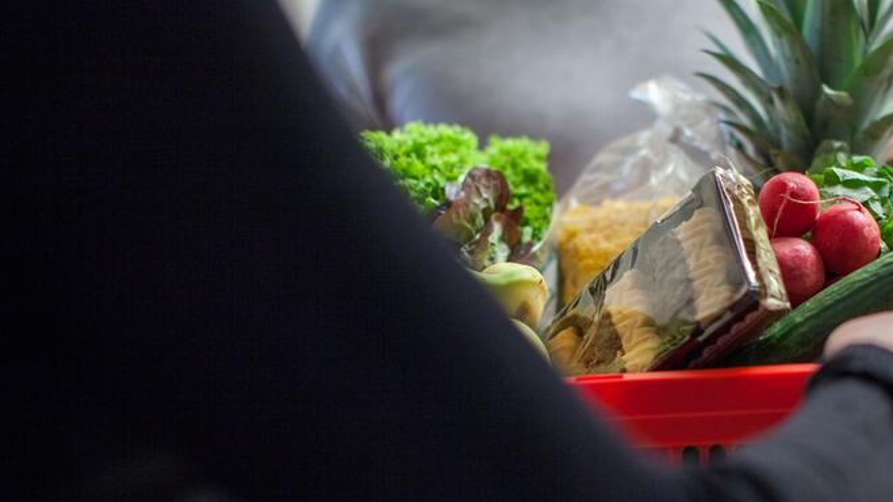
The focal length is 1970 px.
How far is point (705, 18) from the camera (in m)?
1.882
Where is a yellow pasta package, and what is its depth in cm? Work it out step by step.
Location: (632, 184)
Opposite edges: (545, 320), (705, 98)
Size in the image = sqrt((705 - 545)^2 + (320 - 98)^2) = 274 px
Actual size: about 22.4 cm
Distance = focal length * actual size / size in the image = 1970 * 22.4 / 274 = 161.1 cm
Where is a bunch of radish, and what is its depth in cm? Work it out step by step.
Location: (824, 232)
Opposite edges: (763, 186), (853, 271)
Size in the image = sqrt((853 - 763)^2 + (271 - 186)^2) = 124 px
Actual size: about 8.4 cm
Distance = focal length * actual size / size in the image = 1970 * 8.4 / 124 = 133.5 cm
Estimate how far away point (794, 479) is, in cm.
103.3
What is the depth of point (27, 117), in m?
0.938
